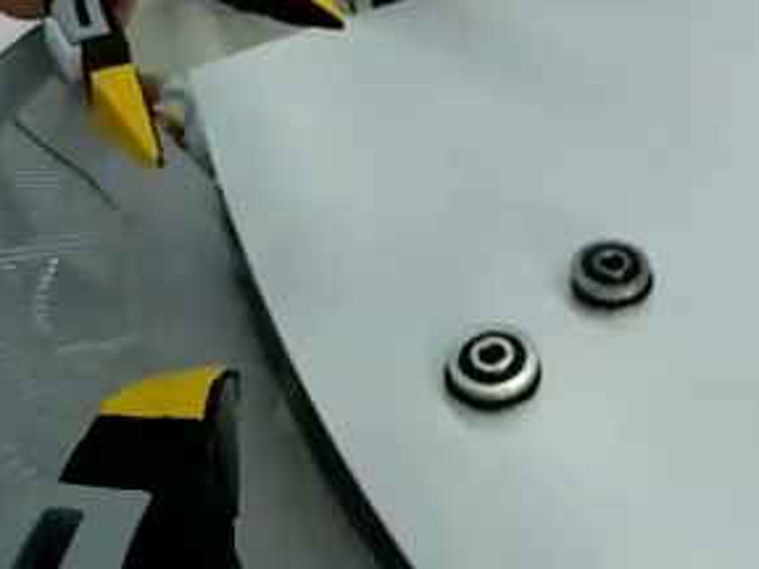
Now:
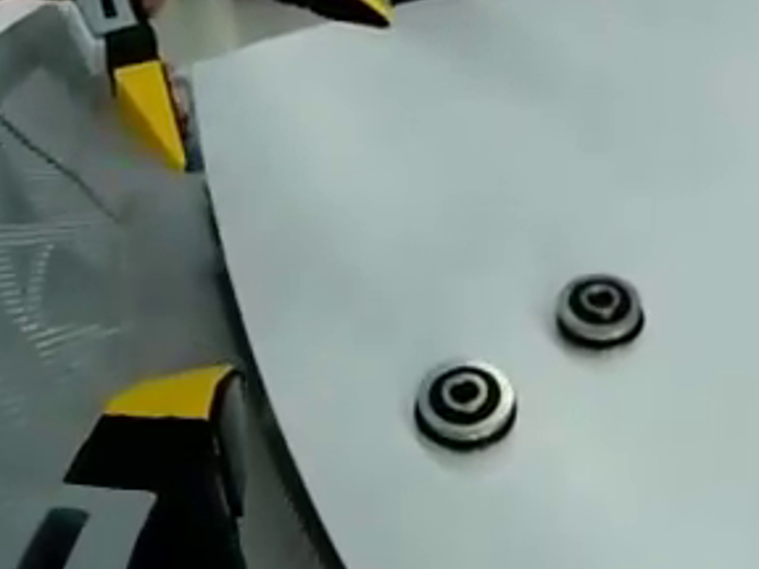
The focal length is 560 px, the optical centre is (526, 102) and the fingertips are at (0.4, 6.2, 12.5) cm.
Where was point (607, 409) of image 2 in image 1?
[624, 368]
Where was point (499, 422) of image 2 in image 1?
[526, 381]
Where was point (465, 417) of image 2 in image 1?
[493, 378]
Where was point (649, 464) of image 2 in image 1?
[669, 414]
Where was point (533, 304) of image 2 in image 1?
[548, 271]
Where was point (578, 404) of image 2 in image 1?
[596, 364]
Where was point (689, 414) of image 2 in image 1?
[702, 366]
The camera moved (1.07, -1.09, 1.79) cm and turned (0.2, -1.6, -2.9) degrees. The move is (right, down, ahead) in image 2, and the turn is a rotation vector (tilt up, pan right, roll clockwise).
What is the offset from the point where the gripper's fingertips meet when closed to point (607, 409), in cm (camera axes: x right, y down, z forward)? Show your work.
Match in image 1: (624, 368)
Lens distortion: too large to triangulate
Estimated depth ≈ 22.6 cm
Right of the camera ≈ 3.7 cm
Down from the camera ≈ 14.0 cm
From the fingertips = (right, down, depth) − fingertips = (3.7, 14.0, 22.6) − (0.4, 6.2, 12.5) = (3.3, 7.8, 10.1) cm
Would closing now pinch that exact spot? no
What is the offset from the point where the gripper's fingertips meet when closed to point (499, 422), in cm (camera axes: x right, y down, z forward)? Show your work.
Match in image 1: (526, 381)
Lens distortion: too large to triangulate
Estimated depth ≈ 20.5 cm
Right of the camera ≈ -1.1 cm
Down from the camera ≈ 13.3 cm
From the fingertips = (right, down, depth) − fingertips = (-1.1, 13.3, 20.5) − (0.4, 6.2, 12.5) = (-1.5, 7.1, 8.0) cm
Would closing now pinch that exact spot? no
